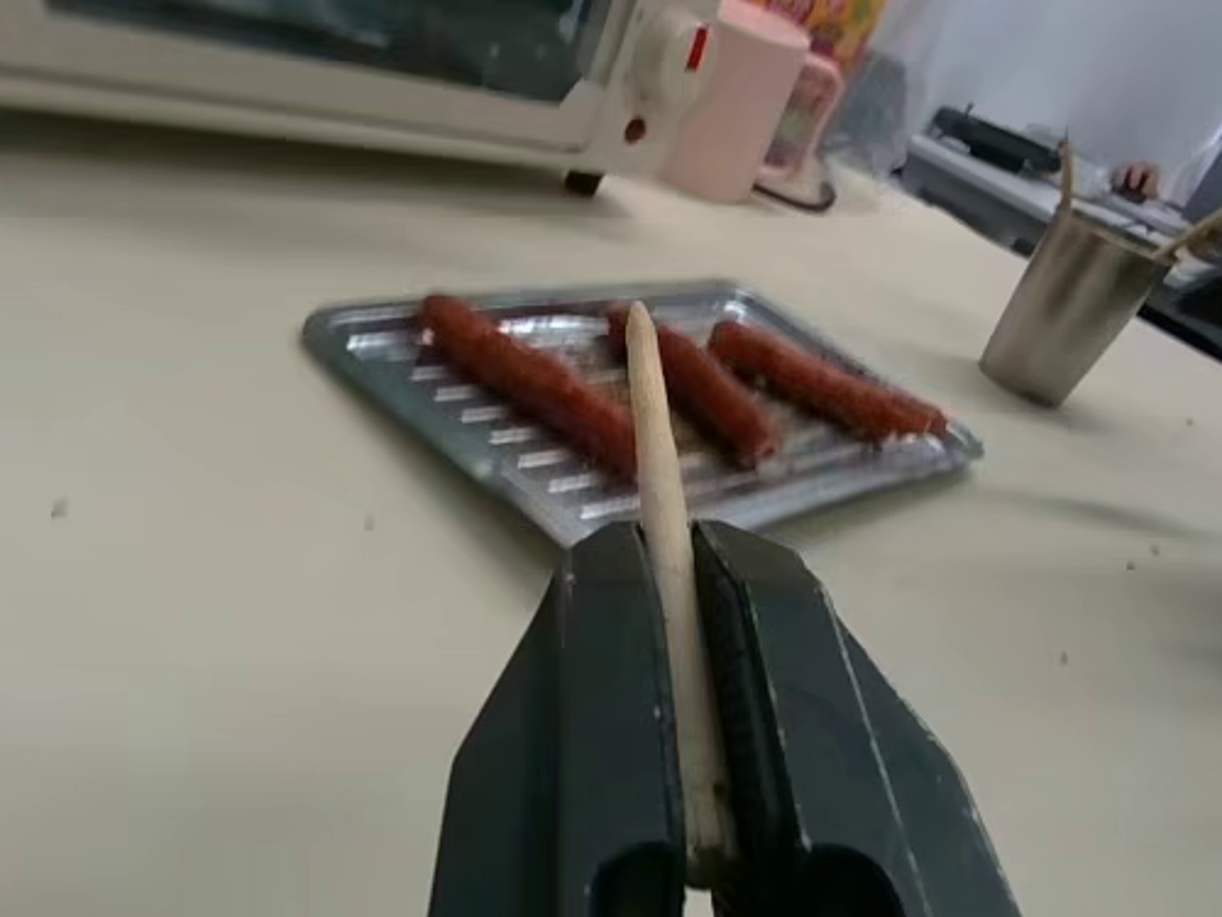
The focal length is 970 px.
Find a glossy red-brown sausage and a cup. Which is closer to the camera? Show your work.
Glossy red-brown sausage: at (812, 382), depth: about 37.1 cm
Cup: at (1091, 277), depth: about 46.4 cm
Comparison: 37.1 < 46.4
Closer: glossy red-brown sausage
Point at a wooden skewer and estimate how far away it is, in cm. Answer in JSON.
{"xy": [665, 526], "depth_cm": 9.9}
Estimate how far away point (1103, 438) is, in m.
0.476
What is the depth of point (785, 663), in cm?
7.0
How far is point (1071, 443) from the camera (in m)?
0.456
